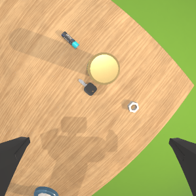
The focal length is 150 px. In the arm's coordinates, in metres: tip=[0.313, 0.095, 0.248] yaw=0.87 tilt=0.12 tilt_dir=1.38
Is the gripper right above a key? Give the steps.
Key: pixel (88, 87)
Going straight down, the gripper lands at: (89, 87)
Error right in the picture ≈ -0.001 m
Error up in the picture ≈ 0.001 m
Picture right, in the arm's axes = (cos(yaw), sin(yaw)) = (cos(0.87), sin(0.87)) = (0.645, 0.764)
Picture up, in the arm's axes = (-sin(yaw), cos(yaw)) = (-0.764, 0.645)
Move = error right × picture right + error up × picture up = -0.001 × (0.645, 0.764) + 0.001 × (-0.764, 0.645) = (-0.001, 0.000) m
New position = tip + move = (0.313, 0.095) + (-0.001, 0.000) = (0.312, 0.095) m
Length of the move = √((-0.001)² + 0.000²) = 0.001 m
Lined up (within 0.02 m)? 0.001 < 0.02, so yes
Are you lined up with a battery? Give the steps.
Battery: pixel (70, 40)
Going straight down, the gripper lands at: (89, 87)
Error right in the picture ≈ -0.045 m
Error up in the picture ≈ 0.117 m
Picture right, in the arm's axes = (cos(yaw), sin(yaw)) = (cos(0.87), sin(0.87)) = (0.645, 0.764)
Picture up, in the arm's axes = (-sin(yaw), cos(yaw)) = (-0.764, 0.645)
Move = error right × picture right + error up × picture up = -0.045 × (0.645, 0.764) + 0.117 × (-0.764, 0.645) = (-0.118, 0.041) m
New position = tip + move = (0.313, 0.095) + (-0.118, 0.041) = (0.195, 0.136) m
Length of the move = √((-0.118)² + 0.041²) = 0.125 m
Lined up (within 0.02 m)? 0.125 ≥ 0.02, so no
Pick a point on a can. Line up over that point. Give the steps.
Can: pixel (103, 68)
Going straight down, the gripper lands at: (89, 87)
Error right in the picture ≈ 0.021 m
Error up in the picture ≈ 0.050 m
Picture right, in the arm's axes = (cos(yaw), sin(yaw)) = (cos(0.87), sin(0.87)) = (0.645, 0.764)
Picture up, in the arm's axes = (-sin(yaw), cos(yaw)) = (-0.764, 0.645)
Move = error right × picture right + error up × picture up = 0.021 × (0.645, 0.764) + 0.050 × (-0.764, 0.645) = (-0.025, 0.048) m
New position = tip + move = (0.313, 0.095) + (-0.025, 0.048) = (0.288, 0.143) m
Length of the move = √((-0.025)² + 0.048²) = 0.054 m
Lined up before moving (within 0.02 m)? 0.054 ≥ 0.02, so no
